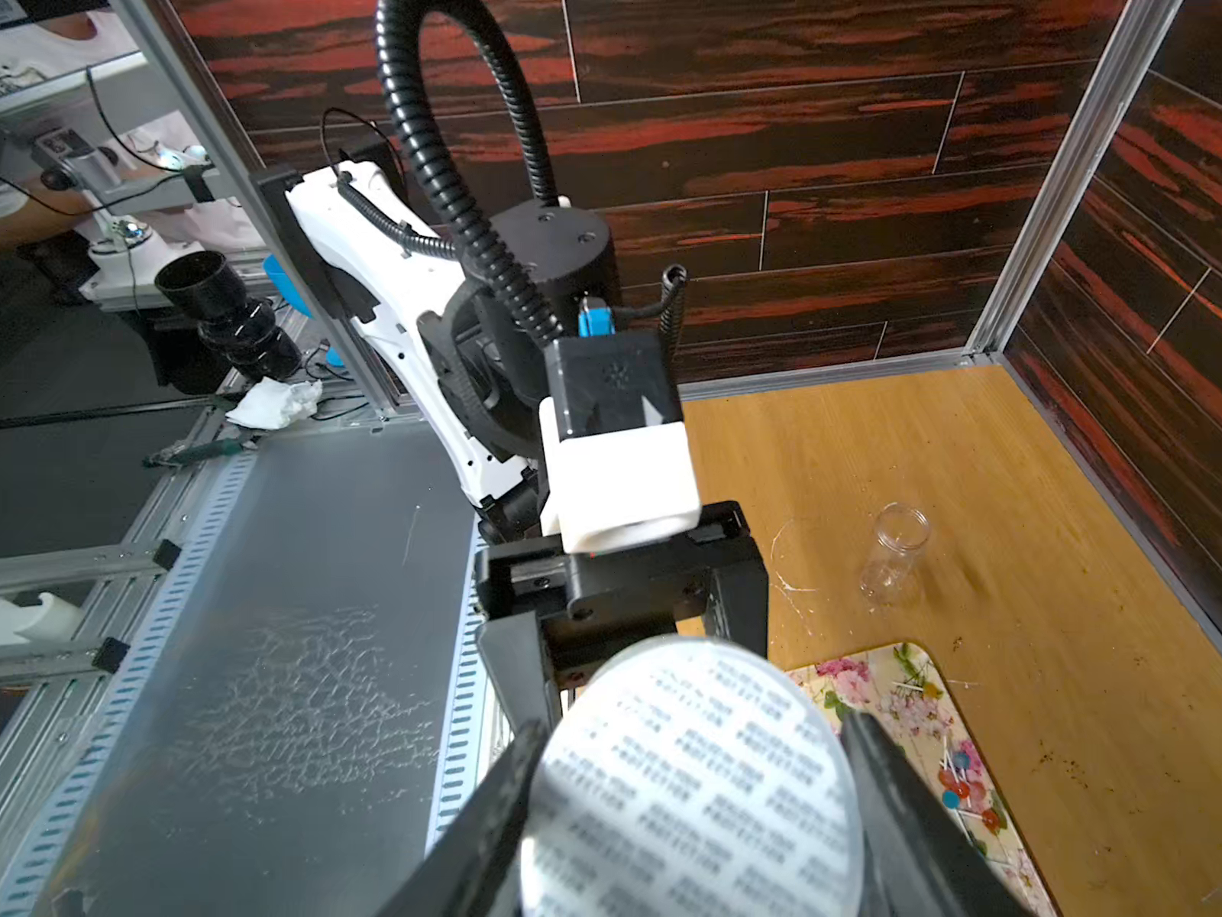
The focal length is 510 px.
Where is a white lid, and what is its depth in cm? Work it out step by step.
Location: (690, 791)
Endpoints: (535, 776), (851, 776)
Apparent size = 851 - 535 = 316 px
Real size ~ 4.9 cm
Distance = focal length * real size / apparent size = 510 * 4.9 / 316 = 7.9 cm
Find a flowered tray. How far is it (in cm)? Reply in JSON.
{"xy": [884, 682], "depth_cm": 54.4}
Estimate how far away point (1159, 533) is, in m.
0.638
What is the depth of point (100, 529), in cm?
70.8
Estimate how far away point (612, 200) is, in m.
0.658
